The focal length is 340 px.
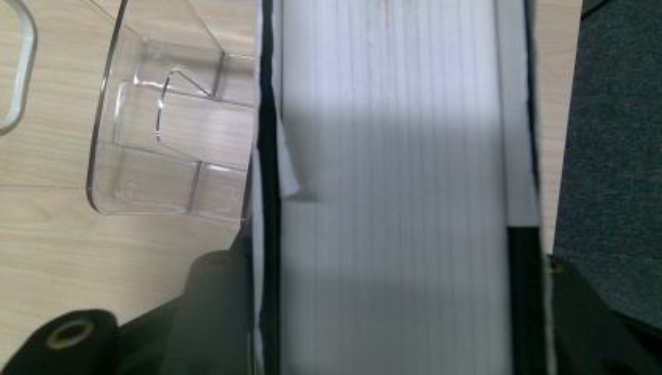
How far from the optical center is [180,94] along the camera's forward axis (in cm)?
29.6

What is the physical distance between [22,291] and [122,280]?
0.298ft

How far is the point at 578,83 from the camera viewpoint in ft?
3.112

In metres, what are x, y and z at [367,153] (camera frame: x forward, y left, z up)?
(0.063, -0.007, 0.006)

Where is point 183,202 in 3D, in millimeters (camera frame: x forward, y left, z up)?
(293, 127, -13)

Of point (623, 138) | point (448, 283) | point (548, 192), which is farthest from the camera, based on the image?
point (623, 138)

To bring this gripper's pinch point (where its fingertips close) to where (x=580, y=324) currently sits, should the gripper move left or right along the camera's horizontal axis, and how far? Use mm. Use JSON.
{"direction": "right", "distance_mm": 36}

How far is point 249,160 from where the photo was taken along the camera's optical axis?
292 mm

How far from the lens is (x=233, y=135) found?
293 mm

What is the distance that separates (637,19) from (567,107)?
101.4 cm

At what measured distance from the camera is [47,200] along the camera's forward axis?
299mm

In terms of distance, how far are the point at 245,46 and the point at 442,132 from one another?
0.275 m

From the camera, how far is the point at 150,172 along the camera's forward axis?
29.5 centimetres

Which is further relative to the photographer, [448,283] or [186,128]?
[186,128]

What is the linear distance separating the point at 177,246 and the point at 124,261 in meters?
0.049

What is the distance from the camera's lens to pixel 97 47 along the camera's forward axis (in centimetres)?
30.1

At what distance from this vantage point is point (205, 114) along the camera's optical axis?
0.967ft

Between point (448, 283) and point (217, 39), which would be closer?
point (448, 283)

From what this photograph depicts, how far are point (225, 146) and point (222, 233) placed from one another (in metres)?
0.075

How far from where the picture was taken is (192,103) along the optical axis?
0.295 m

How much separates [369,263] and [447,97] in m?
0.034

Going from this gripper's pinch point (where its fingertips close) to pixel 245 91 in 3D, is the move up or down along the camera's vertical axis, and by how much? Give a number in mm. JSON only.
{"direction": "up", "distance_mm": 89}

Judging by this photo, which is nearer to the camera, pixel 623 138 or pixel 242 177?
pixel 242 177

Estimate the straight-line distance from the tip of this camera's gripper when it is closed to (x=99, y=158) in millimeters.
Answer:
150

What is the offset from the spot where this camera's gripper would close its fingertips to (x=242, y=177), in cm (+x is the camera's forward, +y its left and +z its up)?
(17.9, 8.4, 1.5)

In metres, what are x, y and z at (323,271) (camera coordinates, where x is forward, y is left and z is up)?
(0.063, 0.001, -0.016)

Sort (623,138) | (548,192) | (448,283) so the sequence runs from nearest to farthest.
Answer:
(448,283) < (548,192) < (623,138)
